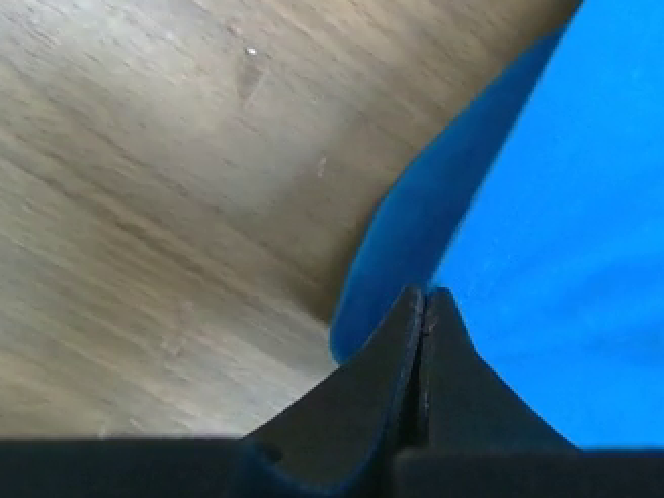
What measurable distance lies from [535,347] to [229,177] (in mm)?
91

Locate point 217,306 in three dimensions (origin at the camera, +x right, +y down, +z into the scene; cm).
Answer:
(-2.5, 1.3, 18.7)

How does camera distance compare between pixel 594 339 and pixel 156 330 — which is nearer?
pixel 156 330

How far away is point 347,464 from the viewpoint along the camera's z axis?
7.3 centimetres

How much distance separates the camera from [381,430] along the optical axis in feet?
0.275

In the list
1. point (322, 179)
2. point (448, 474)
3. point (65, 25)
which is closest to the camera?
point (448, 474)

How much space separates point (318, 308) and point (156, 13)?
2.99 inches

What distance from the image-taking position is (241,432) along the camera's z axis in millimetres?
194

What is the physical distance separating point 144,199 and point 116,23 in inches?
1.46

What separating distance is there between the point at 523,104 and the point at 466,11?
27mm

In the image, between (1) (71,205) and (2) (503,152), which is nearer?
(1) (71,205)

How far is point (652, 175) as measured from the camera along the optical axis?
0.688 feet

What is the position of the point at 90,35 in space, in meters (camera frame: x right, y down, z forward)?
(-0.049, -0.044, 0.169)

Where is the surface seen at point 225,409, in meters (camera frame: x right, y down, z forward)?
(-0.024, 0.037, 0.192)

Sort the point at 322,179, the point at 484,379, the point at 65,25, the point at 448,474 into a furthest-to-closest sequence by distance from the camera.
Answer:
the point at 322,179 → the point at 65,25 → the point at 484,379 → the point at 448,474

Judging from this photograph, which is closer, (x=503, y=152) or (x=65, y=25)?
(x=65, y=25)

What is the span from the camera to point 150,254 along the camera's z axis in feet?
0.593

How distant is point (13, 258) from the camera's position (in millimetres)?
173

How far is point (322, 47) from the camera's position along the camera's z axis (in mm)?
184

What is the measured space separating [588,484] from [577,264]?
0.184 m

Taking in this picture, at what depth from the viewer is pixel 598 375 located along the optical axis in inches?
8.55

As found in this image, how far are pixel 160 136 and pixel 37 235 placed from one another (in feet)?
0.105

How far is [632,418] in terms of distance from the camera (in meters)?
0.224
